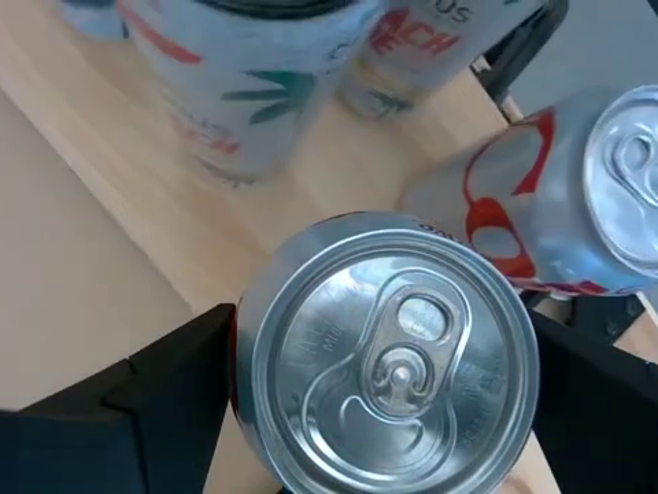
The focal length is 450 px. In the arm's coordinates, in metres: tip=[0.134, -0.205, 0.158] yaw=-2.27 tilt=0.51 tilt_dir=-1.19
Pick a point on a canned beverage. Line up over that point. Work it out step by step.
Canned beverage: at (388, 364)
Where the gripper would land: (375, 325)
Gap right in the image ≈ -0.007 m (as if seen from straight overhead; perspective puts the point's pixel right of the landing spot)
Gap up in the image ≈ -0.006 m
Image right, in the arm's axes = (cos(yaw), sin(yaw)) = (cos(-2.27), sin(-2.27)) = (-0.644, -0.765)
Image up, in the arm's axes = (-sin(yaw), cos(yaw)) = (0.765, -0.644)
Move = gap right × image right + gap up × image up = -0.007 × (-0.644, -0.765) + (-0.006) × (0.765, -0.644) = (0.000, 0.009) m
Goal = tip + move = (0.134, -0.205) + (0.000, 0.009) = (0.134, -0.196) m
Distance to move = √(0.000² + 0.009²) = 0.009 m
Already lined up (within 0.02 m)? 0.009 < 0.02, so yes
